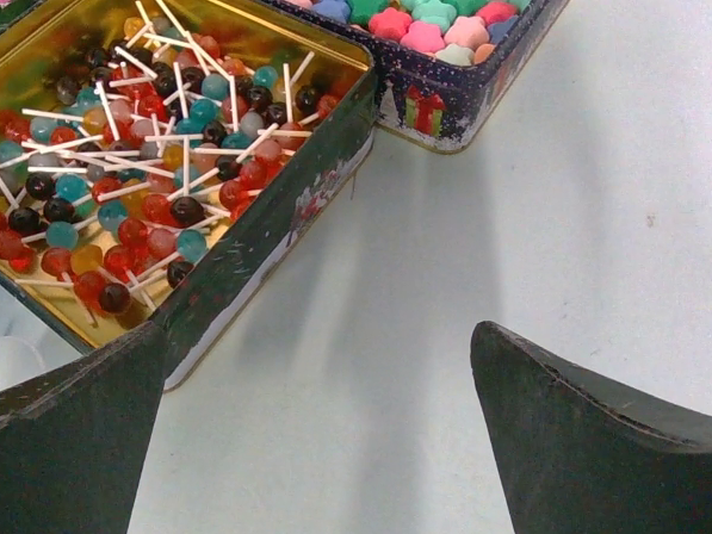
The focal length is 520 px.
[request] Which is farther from the spot the photo was taken from, the spot at (4, 167) or the spot at (12, 433)?
[reply] The spot at (4, 167)
[request] what is distance of the star-sweet tin at (452, 105) to the camera
[reply] 24.2 cm
[request] What distance is the lollipop tin at (273, 236) from the camera at?
[reply] 21.8 cm
[request] please estimate depth for the spot at (427, 175)
[reply] 26.5 cm
[request] Give me the depth of the spot at (209, 452).
[reply] 20.2 cm
[request] please estimate depth for the spot at (295, 86)
[reply] 26.6 cm
[request] how far is it the spot at (4, 167) to the star-sweet tin at (452, 105)
[reply] 22.6 cm
